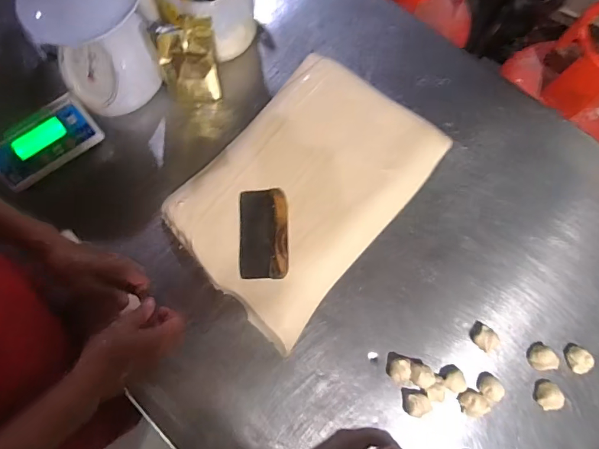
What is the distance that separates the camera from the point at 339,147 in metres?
0.699

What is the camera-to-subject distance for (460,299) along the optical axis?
26.47 inches

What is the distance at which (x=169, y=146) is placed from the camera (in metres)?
0.732

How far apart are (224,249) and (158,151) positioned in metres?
0.232

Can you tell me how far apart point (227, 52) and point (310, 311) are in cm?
48.4

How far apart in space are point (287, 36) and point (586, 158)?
0.587 metres

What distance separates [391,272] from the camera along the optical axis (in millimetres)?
676

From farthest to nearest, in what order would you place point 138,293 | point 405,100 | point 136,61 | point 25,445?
point 405,100 → point 136,61 → point 138,293 → point 25,445

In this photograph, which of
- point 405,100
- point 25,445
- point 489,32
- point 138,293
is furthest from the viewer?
point 489,32

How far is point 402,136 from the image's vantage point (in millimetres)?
688

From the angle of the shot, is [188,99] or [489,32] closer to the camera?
[188,99]

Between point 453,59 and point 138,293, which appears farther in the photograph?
point 453,59

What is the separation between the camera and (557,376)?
63.3cm

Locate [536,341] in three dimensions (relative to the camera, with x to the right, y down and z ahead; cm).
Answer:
(36.5, 18.1, 65.3)

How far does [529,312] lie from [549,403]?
0.132 meters

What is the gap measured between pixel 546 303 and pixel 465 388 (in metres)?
0.201

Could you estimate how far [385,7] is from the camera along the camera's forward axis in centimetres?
82.5

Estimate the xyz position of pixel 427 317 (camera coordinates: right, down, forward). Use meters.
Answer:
(0.202, 0.147, 0.660)

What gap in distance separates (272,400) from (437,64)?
67.5 cm

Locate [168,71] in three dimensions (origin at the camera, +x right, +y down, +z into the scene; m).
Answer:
(-0.224, -0.261, 0.689)

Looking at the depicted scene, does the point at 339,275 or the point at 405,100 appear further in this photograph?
the point at 405,100

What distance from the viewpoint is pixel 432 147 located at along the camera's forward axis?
2.270 ft

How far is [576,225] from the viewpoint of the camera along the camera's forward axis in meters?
0.704
